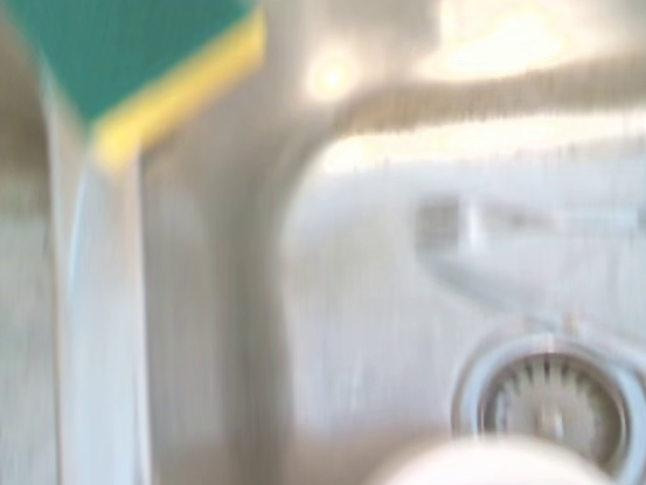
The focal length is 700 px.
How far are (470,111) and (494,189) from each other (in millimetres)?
48

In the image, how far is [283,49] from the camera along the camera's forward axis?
41.1cm

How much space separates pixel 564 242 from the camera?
395 mm

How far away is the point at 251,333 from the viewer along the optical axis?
0.390 meters

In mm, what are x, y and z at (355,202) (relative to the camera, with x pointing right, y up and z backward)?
(19, 23, -400)

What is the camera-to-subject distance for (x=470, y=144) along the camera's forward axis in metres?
0.403

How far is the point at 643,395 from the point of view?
1.258 ft

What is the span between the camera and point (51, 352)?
0.393 metres

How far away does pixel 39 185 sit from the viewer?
40.3 centimetres

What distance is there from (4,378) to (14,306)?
3.9 centimetres

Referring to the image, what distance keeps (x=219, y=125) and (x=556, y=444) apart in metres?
0.261

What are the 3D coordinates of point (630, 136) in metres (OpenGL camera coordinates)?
(0.177, 0.061, -0.402)

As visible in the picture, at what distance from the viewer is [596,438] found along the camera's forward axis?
38.1 cm

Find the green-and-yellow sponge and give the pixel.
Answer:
(127, 46)

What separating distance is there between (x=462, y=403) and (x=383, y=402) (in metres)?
0.043
